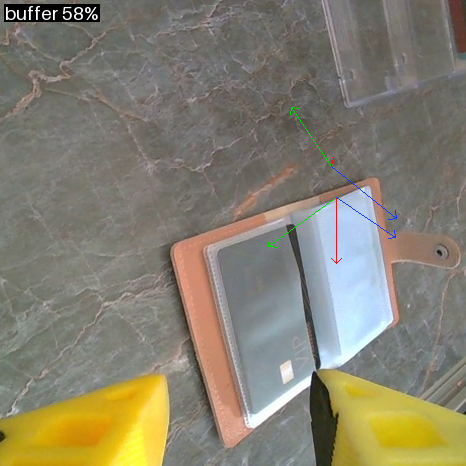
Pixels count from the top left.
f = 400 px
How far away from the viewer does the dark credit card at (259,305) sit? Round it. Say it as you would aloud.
twenty centimetres
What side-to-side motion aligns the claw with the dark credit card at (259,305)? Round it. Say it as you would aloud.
one centimetre right
